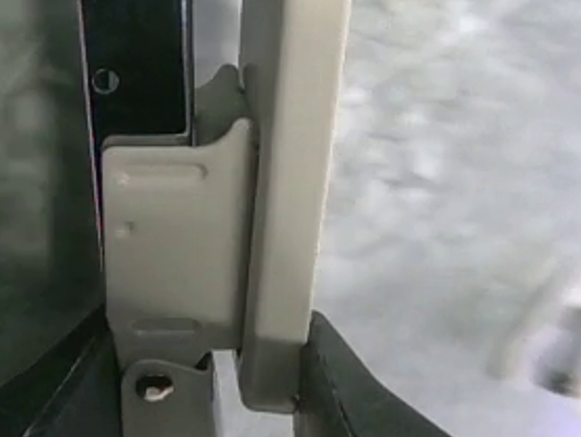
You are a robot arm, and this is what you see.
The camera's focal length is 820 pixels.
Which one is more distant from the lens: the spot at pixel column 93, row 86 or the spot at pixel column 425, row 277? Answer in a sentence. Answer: I'd go with the spot at pixel column 425, row 277.
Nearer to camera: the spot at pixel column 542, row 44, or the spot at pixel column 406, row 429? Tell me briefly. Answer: the spot at pixel column 406, row 429
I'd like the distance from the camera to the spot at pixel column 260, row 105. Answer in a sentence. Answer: Its depth is about 10.9 centimetres.
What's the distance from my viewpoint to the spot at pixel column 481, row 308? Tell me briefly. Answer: About 34.4 centimetres from the camera.
